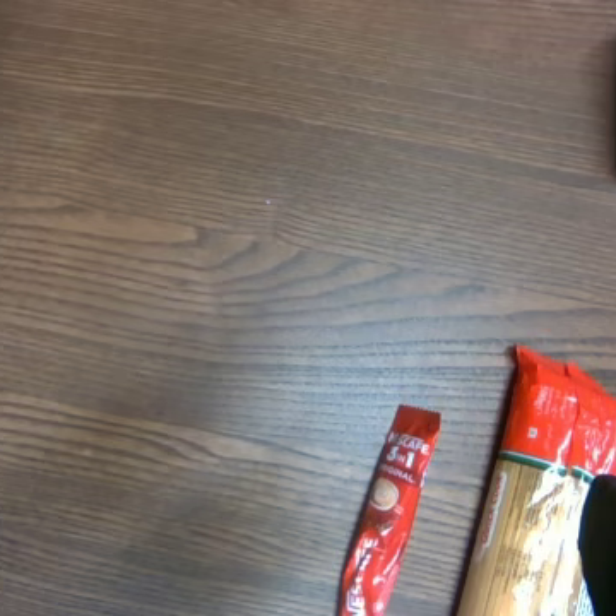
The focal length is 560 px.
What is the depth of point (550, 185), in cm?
37.6
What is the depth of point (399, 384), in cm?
34.0
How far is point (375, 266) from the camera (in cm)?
35.6
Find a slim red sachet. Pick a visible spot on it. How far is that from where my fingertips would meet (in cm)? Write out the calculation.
Where the fingertips would meet: at (275, 506), depth ≈ 9.5 cm
Slim red sachet: at (370, 574), depth ≈ 30.5 cm
Ahead = object depth − fingertip depth = 30.5 − 9.5 = 21.0 cm
Right of the fingertips ≈ 5.0 cm
Down from the fingertips ≈ 11.2 cm
Straight-line distance = √(ahead² + right² + down²) = √(21.0² + 5.0² + 11.2²) = 24.3 cm
